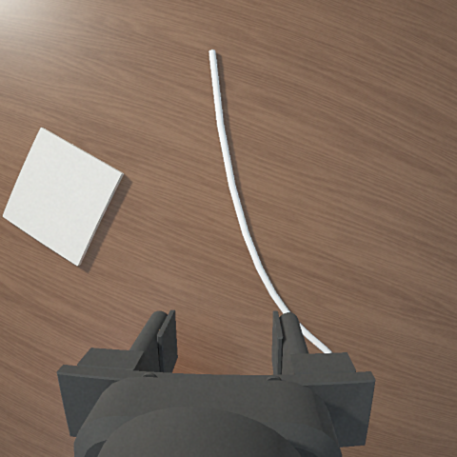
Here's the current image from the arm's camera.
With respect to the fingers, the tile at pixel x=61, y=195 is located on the left.
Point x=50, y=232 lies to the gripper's left.
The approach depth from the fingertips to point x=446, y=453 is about 12.9cm.
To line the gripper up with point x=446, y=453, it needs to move 20.2cm right.
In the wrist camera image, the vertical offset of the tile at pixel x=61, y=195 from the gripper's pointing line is 4.9cm up.
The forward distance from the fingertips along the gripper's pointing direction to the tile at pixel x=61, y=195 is 14.3cm.
